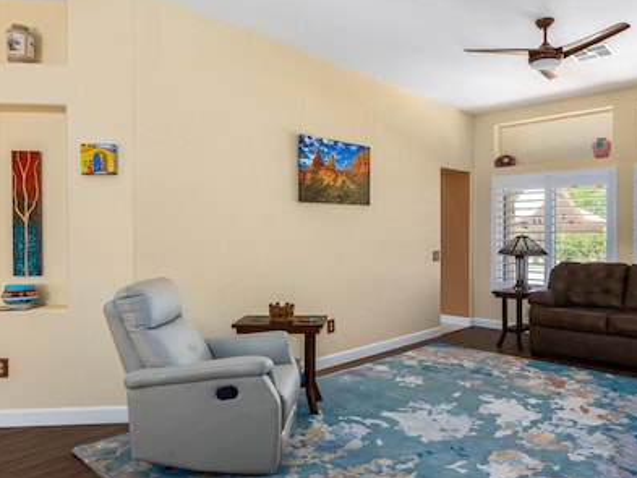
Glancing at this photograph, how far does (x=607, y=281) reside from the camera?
4.69 m

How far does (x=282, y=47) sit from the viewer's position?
428cm

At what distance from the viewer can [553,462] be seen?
247cm

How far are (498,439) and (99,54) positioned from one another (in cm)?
369

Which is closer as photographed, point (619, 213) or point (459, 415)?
point (459, 415)

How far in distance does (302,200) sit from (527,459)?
2811 mm

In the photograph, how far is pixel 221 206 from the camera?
12.9ft

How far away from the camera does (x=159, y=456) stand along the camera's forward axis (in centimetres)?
260

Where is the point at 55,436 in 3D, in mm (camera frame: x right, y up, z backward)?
(-1630, -1252, -3260)

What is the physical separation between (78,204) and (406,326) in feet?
11.5

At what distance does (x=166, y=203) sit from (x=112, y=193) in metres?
0.34

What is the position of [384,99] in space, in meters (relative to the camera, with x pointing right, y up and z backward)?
(0.76, 1.56, -5.16)

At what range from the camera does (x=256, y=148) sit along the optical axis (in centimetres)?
414

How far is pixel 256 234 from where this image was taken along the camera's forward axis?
4.14m

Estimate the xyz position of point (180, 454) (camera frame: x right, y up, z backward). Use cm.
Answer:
(-69, -112, -257)

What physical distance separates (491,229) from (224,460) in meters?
4.78

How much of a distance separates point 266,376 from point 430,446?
1119 millimetres

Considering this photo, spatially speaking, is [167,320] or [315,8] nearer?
[167,320]

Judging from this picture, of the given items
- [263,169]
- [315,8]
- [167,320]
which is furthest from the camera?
[263,169]

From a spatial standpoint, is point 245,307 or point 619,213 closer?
point 245,307

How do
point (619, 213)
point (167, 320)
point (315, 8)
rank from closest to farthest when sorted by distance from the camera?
1. point (167, 320)
2. point (315, 8)
3. point (619, 213)

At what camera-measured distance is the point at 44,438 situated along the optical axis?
3.24 m

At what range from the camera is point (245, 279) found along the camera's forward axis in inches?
160
